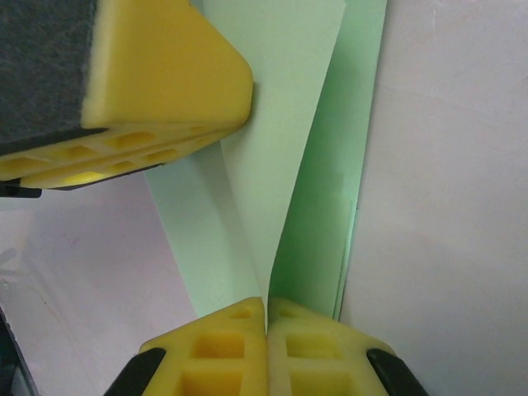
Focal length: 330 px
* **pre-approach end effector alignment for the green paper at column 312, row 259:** right: 1.2 centimetres, up: 1.7 centimetres
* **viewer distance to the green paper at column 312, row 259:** 9.0 centimetres
